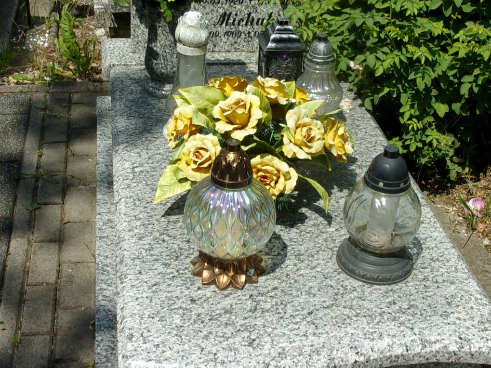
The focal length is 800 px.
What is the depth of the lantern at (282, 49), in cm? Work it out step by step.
Edges: (282, 17), (282, 80)
True span ≈ 20.4 cm
Span in the image = 80 - 17 = 63 px
Distance from the camera = focal length × true span / span in the image = 800 × 20.4 / 63 = 259.0 cm
